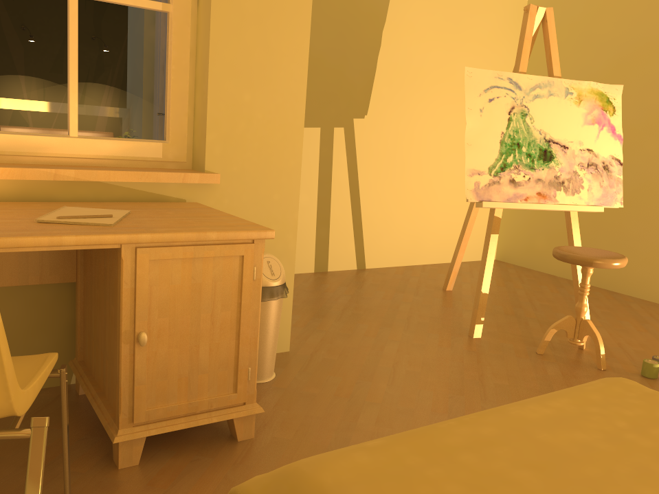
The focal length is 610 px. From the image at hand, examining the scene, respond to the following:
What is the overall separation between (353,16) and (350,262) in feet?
5.96

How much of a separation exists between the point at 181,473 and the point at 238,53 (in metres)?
1.62

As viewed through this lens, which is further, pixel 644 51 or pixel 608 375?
pixel 644 51

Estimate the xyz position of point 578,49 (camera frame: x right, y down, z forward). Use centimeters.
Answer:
(200, -159, 490)

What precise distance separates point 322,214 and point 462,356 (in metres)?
1.85

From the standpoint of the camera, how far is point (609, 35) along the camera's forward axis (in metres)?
4.67

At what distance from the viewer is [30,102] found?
225 cm

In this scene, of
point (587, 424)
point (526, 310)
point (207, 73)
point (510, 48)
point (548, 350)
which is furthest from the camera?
point (510, 48)

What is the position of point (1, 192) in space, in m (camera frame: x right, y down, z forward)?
(-1.14, -0.19, 2.12)

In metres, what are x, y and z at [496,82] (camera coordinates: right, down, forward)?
(0.91, -0.90, 3.31)

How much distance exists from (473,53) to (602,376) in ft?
10.2

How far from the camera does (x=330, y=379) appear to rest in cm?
261

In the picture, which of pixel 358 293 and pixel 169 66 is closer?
pixel 169 66

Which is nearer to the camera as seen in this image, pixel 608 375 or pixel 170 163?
pixel 170 163

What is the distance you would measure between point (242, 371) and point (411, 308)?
199 centimetres

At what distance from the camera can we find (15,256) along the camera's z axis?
2.11 meters

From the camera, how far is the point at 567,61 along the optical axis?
498cm

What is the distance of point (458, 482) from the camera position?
111 cm

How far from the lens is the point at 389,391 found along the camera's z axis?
2.53m

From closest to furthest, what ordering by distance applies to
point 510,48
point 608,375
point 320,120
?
point 608,375
point 320,120
point 510,48

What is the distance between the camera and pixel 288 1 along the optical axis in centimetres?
257

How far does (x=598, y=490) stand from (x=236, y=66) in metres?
2.02

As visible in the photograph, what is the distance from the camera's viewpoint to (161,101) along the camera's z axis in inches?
98.7
